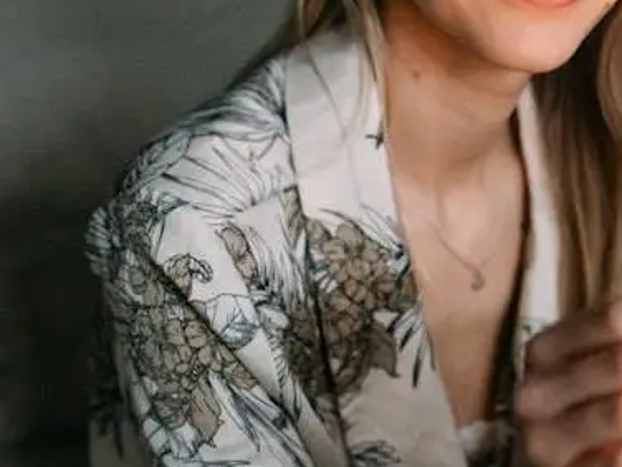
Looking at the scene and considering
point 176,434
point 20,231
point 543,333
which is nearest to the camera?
point 543,333

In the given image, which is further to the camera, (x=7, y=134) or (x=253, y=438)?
(x=7, y=134)

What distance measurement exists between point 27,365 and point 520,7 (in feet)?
1.76

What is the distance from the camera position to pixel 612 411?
772mm

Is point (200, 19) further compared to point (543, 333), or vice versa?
point (200, 19)

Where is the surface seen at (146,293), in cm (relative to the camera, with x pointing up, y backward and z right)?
(-3, -106, -9)

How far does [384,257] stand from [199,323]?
14 cm

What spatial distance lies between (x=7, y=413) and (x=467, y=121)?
1.50ft

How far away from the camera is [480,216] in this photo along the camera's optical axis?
1225 mm

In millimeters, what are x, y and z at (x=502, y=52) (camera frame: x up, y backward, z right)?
(103, -1063, 108)

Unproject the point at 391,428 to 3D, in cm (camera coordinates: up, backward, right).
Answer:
(-12, -115, 5)

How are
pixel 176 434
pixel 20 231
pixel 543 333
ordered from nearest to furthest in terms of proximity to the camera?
pixel 543 333
pixel 176 434
pixel 20 231

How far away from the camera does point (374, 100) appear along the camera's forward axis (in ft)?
3.71

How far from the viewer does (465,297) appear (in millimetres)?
1228

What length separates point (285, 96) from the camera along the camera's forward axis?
1132 millimetres

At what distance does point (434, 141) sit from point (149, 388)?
26 cm

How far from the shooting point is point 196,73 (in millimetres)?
1518

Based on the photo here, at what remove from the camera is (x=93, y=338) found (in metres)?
1.26

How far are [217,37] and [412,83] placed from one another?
1.51 feet

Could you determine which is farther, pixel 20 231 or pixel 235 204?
pixel 20 231

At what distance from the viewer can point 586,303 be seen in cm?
123

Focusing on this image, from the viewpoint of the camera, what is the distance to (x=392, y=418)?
1150 mm

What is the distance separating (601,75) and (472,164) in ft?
0.33
